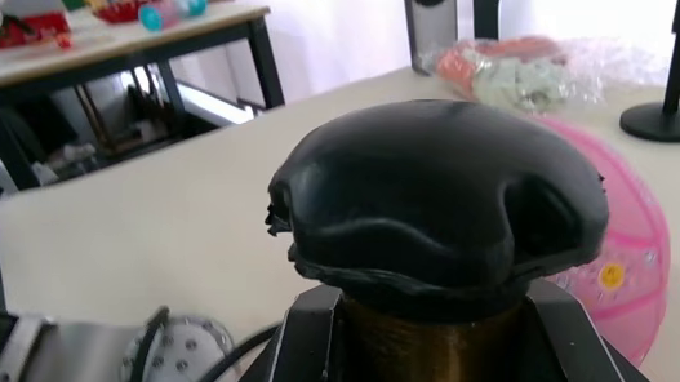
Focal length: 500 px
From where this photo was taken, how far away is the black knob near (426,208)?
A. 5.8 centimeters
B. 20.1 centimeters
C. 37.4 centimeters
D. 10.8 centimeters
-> A. 5.8 centimeters
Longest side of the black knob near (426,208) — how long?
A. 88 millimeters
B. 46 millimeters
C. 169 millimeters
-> B. 46 millimeters
